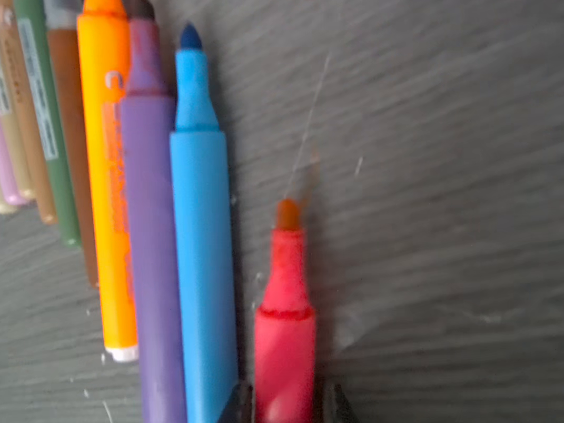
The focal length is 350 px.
Pixel (36, 385) appears at a camera distance of 17 centimeters.
In camera coordinates, pixel (178, 3) has a depth of 10 centimeters.
The camera is separated from pixel (227, 294) by 10 centimeters.
Looking through the camera, pixel (428, 107) is about 8 centimeters away.
Pixel (328, 236) has a depth from the camera of 9 centimeters.
Looking through the camera, pixel (501, 151) is about 7 centimeters away.
